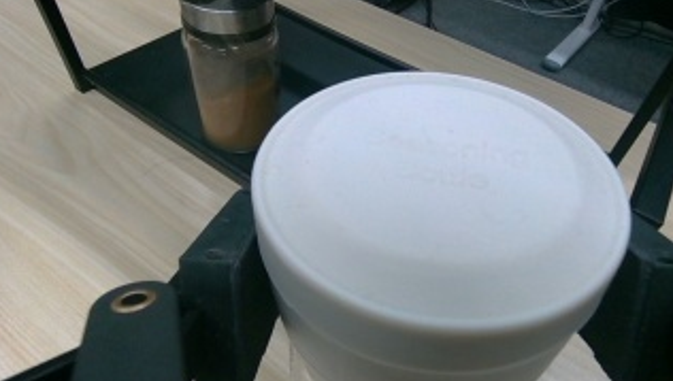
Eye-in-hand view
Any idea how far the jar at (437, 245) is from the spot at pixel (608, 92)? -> 192.3cm
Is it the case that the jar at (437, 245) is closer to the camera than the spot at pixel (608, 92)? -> yes
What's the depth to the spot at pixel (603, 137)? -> 45.3cm
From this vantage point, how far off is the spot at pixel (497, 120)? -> 8.1cm
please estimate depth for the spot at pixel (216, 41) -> 30.1cm
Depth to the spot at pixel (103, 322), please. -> 6.5cm
